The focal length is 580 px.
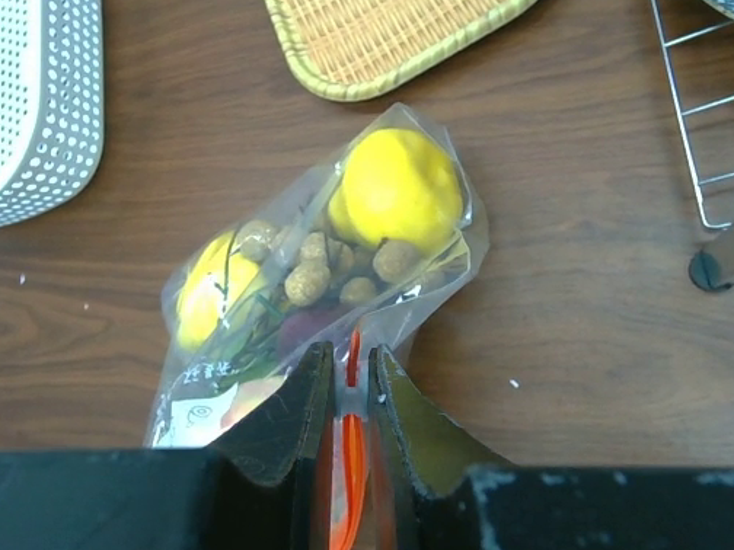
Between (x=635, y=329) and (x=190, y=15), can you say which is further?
(x=190, y=15)

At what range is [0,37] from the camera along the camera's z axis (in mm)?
567

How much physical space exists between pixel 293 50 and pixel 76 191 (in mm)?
230

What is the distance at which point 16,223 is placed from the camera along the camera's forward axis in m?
0.523

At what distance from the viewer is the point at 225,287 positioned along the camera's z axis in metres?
0.283

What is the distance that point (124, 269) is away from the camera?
1.515 ft

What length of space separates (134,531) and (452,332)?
0.326m

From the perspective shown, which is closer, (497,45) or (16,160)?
(497,45)

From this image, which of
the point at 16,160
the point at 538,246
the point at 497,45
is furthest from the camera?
the point at 16,160

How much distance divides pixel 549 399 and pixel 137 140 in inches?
14.94

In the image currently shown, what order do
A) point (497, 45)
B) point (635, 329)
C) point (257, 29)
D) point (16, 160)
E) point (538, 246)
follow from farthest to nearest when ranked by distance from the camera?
point (257, 29)
point (16, 160)
point (497, 45)
point (538, 246)
point (635, 329)

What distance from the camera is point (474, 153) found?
36.0 cm

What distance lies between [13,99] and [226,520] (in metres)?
0.637

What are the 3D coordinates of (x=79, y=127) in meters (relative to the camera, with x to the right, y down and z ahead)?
(-0.228, -0.117, 0.450)

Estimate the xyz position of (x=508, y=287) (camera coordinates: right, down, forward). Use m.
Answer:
(0.084, 0.007, 0.339)

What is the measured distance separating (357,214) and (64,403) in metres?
0.323

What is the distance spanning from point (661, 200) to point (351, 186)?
169mm

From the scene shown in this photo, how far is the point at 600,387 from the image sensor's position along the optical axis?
313 mm

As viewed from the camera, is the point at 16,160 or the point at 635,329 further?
the point at 16,160

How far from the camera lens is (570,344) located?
0.322 meters

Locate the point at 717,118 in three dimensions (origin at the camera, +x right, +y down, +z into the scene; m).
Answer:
(0.188, -0.084, 0.309)

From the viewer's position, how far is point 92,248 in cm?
47.9

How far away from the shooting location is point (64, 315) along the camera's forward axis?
1.581 ft
